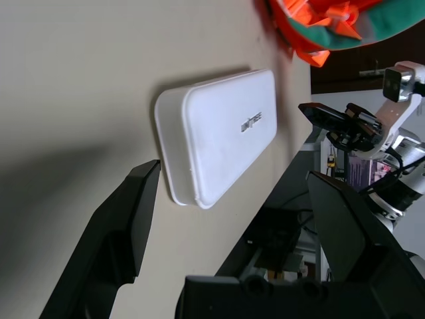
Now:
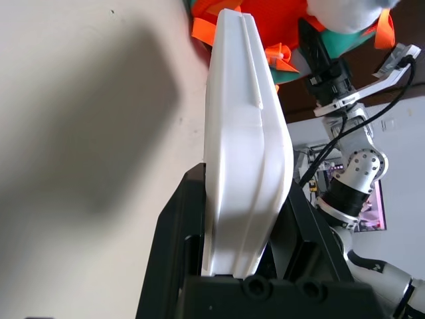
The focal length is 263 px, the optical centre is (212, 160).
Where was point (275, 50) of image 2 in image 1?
[340, 10]
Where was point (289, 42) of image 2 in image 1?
[360, 2]
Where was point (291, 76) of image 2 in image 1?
[351, 42]
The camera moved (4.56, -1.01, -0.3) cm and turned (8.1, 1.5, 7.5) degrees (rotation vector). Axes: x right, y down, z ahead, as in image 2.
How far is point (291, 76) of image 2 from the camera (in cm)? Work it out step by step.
Same point in image 1: (351, 42)
Lens distortion: small
Corrected for the turn = (351, 42) rotated by (-8.1, -1.5, -7.5) degrees = (322, 70)
Shift in x = 322 - 291 = 31 px
Pixels from centre = 322 - 212 = 110 px
Depth = (focal length * move right - pixels from centre * move ahead) / shift = (263 * 4.56 - 110 * (-0.3)) / 31 = (1199.28 - (-33)) / 31 = 1232.28 / 31 = 39.8 cm
